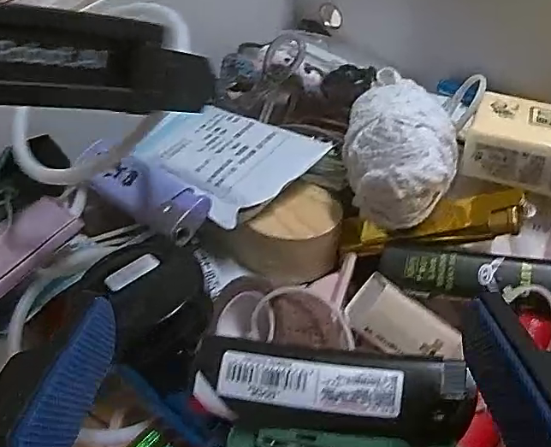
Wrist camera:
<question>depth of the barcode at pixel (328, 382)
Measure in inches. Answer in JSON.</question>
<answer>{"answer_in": 5.5}</answer>
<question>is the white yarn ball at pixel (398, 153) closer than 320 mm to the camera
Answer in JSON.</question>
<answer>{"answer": true}</answer>
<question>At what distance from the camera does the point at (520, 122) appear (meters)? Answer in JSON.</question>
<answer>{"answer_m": 0.206}</answer>
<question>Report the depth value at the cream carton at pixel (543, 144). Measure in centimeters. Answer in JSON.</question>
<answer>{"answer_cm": 19.4}</answer>
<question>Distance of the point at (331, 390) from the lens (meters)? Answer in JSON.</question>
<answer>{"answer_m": 0.140}</answer>
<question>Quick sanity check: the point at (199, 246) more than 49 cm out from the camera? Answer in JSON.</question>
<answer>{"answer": false}</answer>
